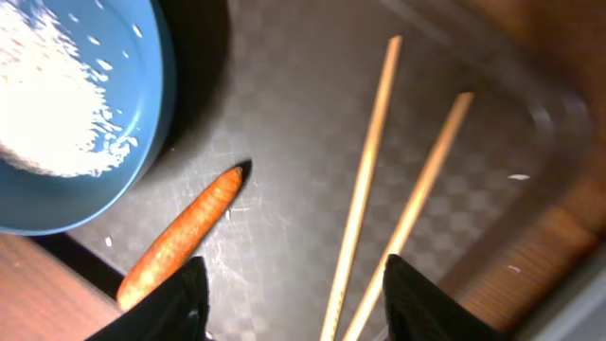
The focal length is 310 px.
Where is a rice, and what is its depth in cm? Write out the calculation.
Location: (62, 141)
Endpoints: (68, 36), (68, 176)
Size in the image = 176 - 36 = 140 px
Real size ≈ 10.0 cm
Depth = focal length × real size / size in the image = 310 × 10.0 / 140 = 22.1 cm
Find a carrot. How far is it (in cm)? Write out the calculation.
Location: (171, 249)
Endpoints: (119, 305), (241, 174)
Size in the image = √((241 - 119)² + (305 - 174)²) = 179 px
Real size ≈ 13.0 cm
Depth = focal length × real size / size in the image = 310 × 13.0 / 179 = 22.5 cm
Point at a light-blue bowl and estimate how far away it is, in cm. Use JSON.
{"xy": [49, 204], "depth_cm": 21.8}
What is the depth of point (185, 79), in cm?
20.9
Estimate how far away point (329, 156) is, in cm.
20.5
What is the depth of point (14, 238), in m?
0.25
